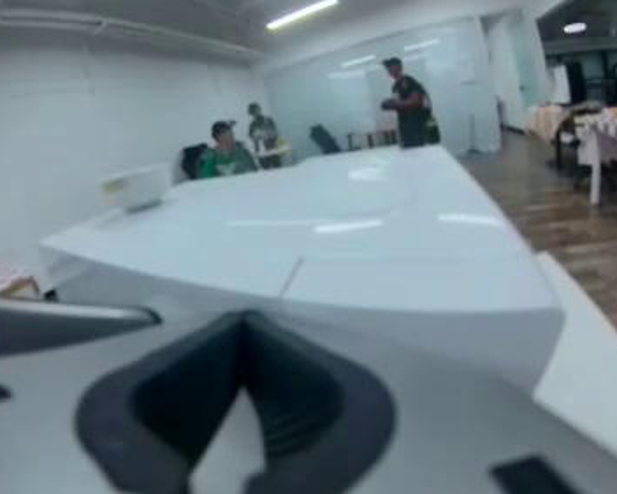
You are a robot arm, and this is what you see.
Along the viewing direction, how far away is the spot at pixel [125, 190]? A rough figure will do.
0.25 m.

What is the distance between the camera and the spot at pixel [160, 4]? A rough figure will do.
2.36 m.

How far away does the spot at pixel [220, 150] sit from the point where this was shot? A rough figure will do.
2.42 m.

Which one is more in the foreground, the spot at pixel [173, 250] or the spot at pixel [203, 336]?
The spot at pixel [203, 336].

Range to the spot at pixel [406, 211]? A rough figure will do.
0.16 m.

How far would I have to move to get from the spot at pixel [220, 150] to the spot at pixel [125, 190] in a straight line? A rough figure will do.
2.44 m.

